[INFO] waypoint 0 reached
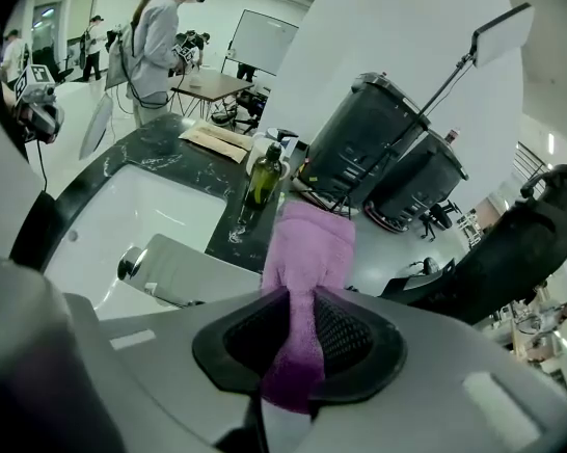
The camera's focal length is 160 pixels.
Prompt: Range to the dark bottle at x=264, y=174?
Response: approximately 297 mm

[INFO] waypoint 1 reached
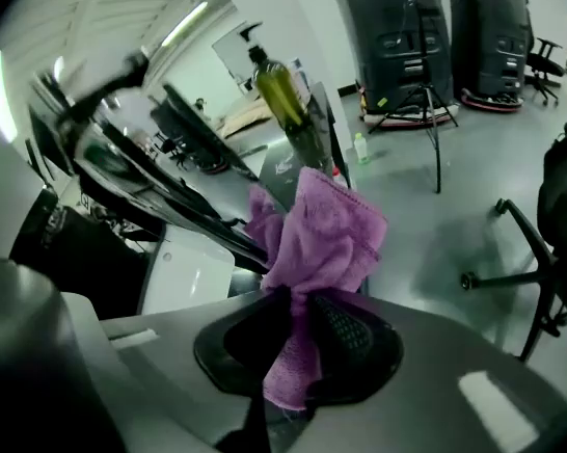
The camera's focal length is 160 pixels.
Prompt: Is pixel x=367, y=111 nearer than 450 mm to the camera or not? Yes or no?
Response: no

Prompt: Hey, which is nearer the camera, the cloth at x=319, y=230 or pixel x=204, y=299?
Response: the cloth at x=319, y=230

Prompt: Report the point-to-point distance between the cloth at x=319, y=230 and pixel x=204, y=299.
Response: approximately 193 mm

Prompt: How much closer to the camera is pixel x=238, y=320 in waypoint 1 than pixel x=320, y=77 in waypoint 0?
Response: 458 mm

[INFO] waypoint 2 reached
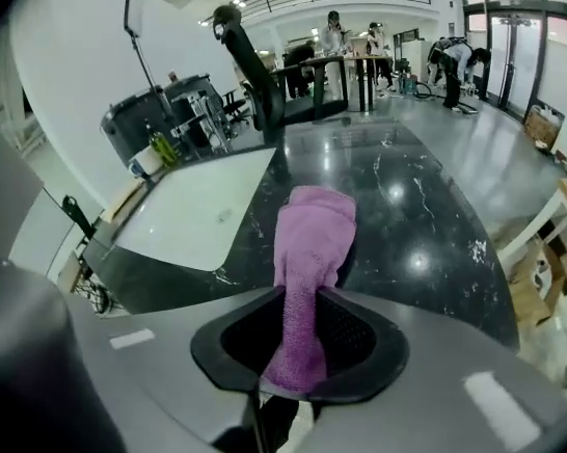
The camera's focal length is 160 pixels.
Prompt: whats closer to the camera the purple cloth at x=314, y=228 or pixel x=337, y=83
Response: the purple cloth at x=314, y=228

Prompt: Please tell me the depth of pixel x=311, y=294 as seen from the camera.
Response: approximately 99 mm

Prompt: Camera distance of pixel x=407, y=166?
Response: approximately 172 mm

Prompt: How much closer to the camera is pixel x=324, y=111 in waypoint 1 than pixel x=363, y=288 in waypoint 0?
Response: 801 mm

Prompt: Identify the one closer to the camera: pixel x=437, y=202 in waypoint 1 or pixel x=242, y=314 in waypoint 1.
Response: pixel x=242, y=314 in waypoint 1

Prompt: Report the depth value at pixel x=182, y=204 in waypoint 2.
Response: approximately 301 mm

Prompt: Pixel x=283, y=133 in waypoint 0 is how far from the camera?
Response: approximately 419 mm

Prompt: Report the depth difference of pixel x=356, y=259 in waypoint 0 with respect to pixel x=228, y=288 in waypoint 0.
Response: approximately 911 mm

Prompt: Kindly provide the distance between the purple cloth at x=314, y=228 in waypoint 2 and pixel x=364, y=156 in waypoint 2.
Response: approximately 182 mm

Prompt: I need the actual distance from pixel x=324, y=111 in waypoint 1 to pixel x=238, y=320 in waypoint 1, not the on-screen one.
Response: approximately 330 mm

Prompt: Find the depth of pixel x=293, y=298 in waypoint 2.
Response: approximately 99 mm

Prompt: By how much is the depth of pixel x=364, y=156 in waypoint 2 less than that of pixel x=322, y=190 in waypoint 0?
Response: 988 mm

